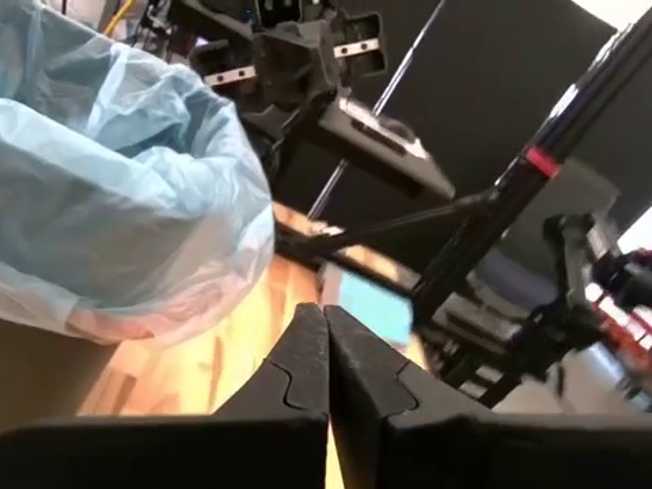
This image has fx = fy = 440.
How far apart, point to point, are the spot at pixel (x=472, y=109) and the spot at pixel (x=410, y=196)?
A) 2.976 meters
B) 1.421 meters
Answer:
B) 1.421 meters
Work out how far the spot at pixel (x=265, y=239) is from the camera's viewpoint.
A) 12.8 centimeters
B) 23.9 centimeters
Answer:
B) 23.9 centimeters
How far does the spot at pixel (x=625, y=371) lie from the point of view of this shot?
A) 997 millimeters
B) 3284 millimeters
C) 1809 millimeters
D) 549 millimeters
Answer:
B) 3284 millimeters
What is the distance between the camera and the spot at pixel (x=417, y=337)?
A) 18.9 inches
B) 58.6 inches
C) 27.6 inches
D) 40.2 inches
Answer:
C) 27.6 inches
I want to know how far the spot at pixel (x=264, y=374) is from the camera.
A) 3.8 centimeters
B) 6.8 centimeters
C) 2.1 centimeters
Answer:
B) 6.8 centimeters
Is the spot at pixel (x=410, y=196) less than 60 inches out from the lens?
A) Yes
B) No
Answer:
A) Yes
